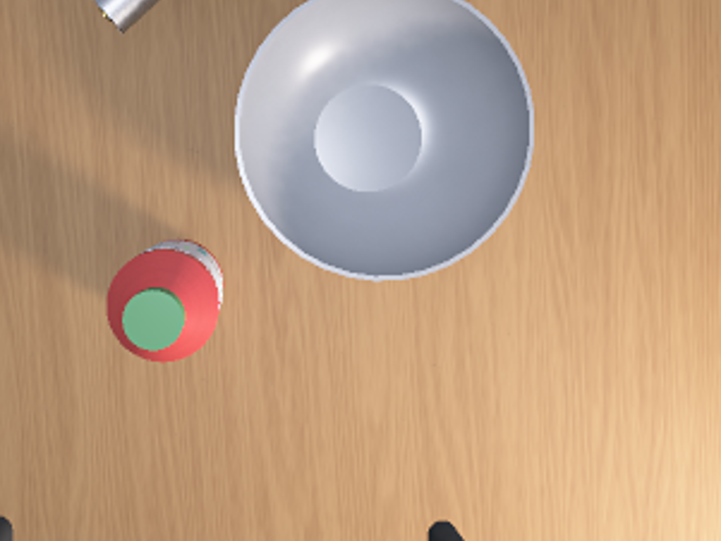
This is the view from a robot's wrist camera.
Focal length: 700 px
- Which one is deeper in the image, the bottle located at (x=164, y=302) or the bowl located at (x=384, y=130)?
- Looks like the bowl.
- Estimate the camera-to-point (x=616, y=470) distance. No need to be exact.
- About 54 centimetres from the camera.
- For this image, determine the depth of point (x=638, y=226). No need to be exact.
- Roughly 52 centimetres from the viewpoint.
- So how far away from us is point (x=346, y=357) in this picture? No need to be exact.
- I'd say 50 centimetres.
